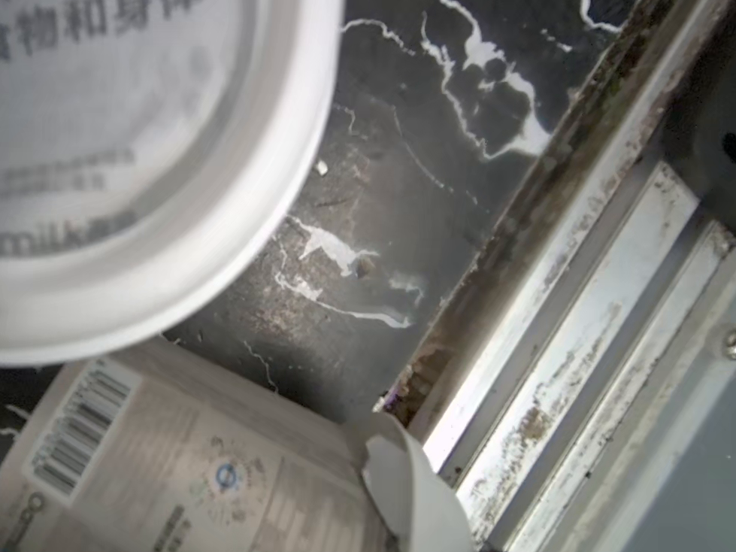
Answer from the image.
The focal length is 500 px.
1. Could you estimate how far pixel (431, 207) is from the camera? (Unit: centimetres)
15.1cm.
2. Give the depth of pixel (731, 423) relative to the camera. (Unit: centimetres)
21.4cm.
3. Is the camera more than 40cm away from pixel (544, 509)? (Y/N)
N.
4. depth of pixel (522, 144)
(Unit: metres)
0.163m.
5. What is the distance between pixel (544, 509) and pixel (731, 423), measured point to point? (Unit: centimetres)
7.6cm.
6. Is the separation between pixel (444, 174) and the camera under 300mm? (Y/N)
Y.
